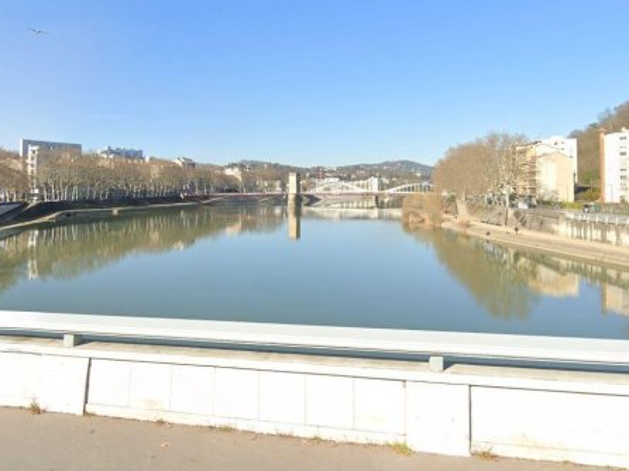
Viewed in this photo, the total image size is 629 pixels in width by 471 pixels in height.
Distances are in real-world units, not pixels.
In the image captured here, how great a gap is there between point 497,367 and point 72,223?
201 ft

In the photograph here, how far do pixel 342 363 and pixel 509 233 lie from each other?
145 feet

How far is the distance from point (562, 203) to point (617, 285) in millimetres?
35307

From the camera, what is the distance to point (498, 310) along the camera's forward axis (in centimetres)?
1934

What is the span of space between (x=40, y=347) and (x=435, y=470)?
3.31 meters

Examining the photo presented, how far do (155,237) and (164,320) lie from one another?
143ft

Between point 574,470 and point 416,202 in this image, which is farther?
point 416,202

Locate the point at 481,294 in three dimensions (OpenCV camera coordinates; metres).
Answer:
(7.49, 2.60, 22.74)

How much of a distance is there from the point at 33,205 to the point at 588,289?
2274 inches

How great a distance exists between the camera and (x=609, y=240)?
111 ft

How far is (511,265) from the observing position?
32.3m

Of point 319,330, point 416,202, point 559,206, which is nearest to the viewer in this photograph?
point 319,330

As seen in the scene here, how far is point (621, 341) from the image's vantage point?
376cm

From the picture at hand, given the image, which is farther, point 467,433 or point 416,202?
point 416,202

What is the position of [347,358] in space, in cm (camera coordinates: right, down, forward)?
(26, 96, 398)

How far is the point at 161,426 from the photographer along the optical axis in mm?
3952

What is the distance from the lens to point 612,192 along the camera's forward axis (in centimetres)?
6130

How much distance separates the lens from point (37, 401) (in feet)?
14.0

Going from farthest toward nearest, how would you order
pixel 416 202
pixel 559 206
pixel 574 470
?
pixel 416 202 → pixel 559 206 → pixel 574 470

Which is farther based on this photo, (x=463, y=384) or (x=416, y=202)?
(x=416, y=202)

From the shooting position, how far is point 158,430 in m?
3.89

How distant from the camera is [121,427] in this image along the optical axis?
3.95 m

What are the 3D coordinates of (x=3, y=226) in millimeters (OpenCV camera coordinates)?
(-30702, -942, 49464)
